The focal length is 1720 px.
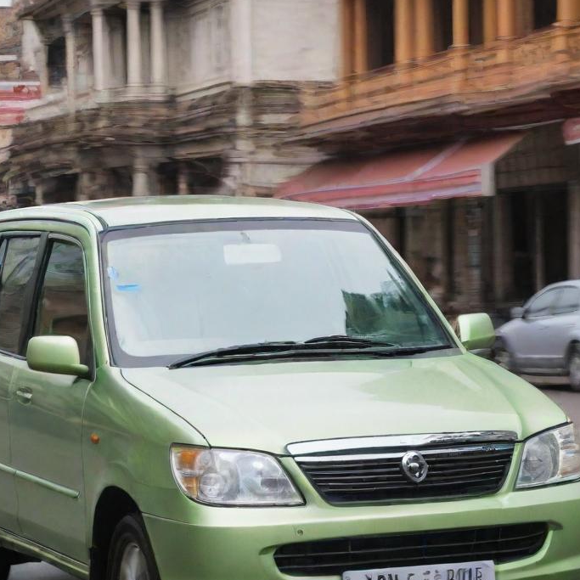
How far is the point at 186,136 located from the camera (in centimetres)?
5015

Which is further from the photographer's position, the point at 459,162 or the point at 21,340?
the point at 459,162

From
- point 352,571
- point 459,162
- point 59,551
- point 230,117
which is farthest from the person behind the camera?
point 230,117

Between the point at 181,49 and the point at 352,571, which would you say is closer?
the point at 352,571

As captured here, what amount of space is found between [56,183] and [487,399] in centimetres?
5572

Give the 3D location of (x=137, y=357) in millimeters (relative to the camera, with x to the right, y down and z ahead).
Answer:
(-551, 243, 6240)

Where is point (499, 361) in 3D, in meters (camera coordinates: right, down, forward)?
(3.12, 1.06, 25.70)

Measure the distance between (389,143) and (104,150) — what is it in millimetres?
17927

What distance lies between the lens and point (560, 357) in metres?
22.3

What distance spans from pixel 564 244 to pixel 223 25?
18671 millimetres

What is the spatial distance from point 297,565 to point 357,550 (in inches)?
7.7

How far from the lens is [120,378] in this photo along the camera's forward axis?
6.08m

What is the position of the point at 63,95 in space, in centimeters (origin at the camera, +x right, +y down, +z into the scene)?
(-784, -672, 5945)

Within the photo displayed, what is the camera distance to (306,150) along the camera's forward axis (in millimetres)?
47554

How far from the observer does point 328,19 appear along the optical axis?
47.7 metres

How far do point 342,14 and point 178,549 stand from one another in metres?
35.8

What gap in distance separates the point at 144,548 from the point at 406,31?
106 feet

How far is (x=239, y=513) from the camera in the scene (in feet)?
17.8

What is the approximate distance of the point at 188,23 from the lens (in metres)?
51.6

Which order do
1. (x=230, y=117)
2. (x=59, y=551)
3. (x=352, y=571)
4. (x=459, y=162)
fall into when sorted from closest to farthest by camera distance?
(x=352, y=571)
(x=59, y=551)
(x=459, y=162)
(x=230, y=117)

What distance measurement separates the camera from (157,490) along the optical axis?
5.60 metres

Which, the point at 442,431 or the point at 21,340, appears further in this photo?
the point at 21,340

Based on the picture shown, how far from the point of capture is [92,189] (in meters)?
54.7
